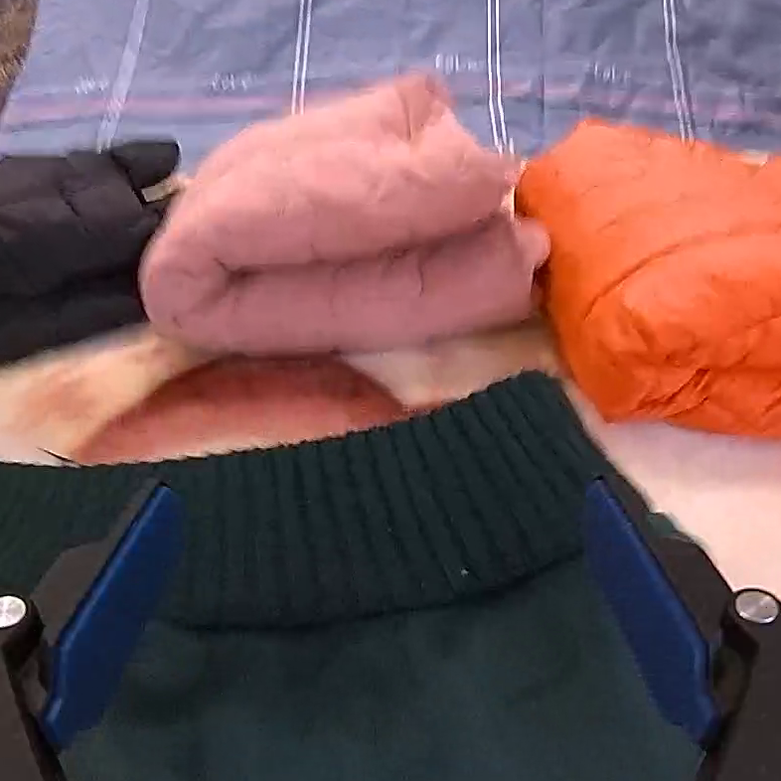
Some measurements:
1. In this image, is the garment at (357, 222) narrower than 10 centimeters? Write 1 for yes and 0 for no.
0
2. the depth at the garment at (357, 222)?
~30.3 centimeters
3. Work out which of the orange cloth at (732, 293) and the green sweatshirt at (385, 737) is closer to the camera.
The green sweatshirt
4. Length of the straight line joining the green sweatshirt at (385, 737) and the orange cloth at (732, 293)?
~22.0 centimeters
